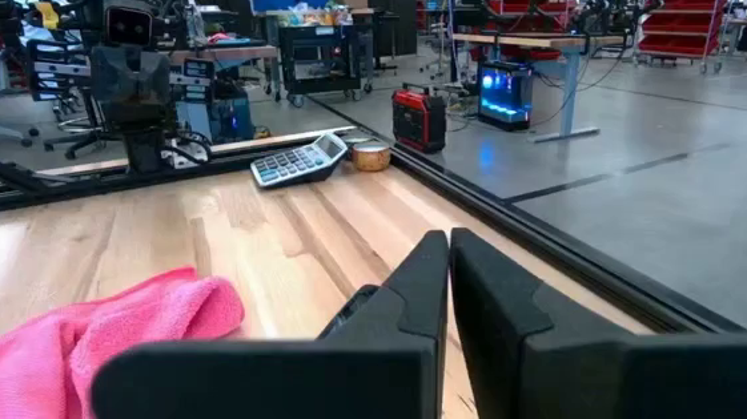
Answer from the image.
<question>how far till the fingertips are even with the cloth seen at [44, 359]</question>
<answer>13.0 cm</answer>
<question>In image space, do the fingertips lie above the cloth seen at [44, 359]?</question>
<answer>yes</answer>
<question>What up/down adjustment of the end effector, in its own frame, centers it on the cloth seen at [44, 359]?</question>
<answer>15.8 cm down</answer>
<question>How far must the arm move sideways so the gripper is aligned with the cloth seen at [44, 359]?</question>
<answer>25.8 cm left</answer>
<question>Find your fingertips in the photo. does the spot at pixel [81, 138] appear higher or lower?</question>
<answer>higher</answer>
